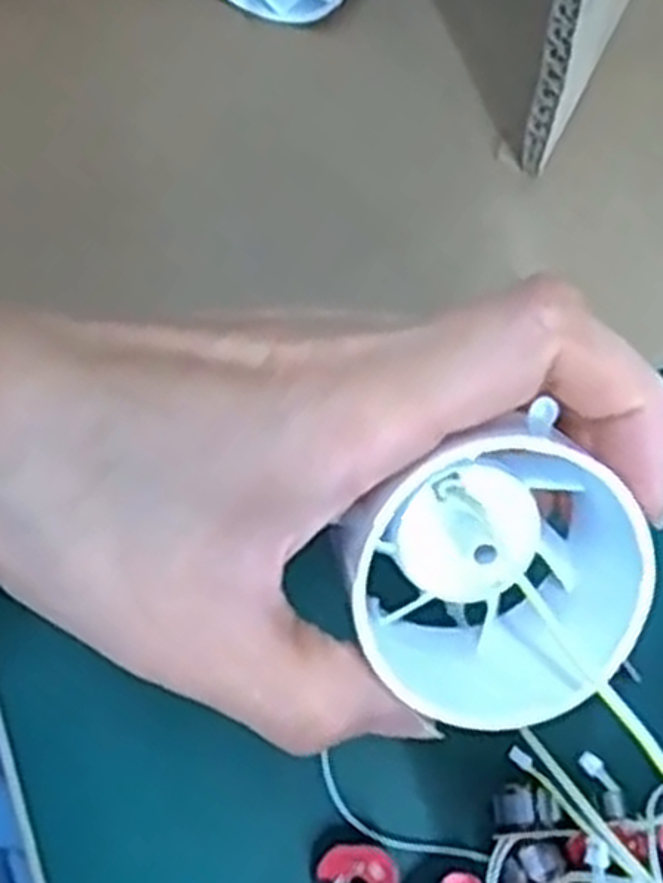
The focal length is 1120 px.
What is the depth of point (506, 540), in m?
0.18
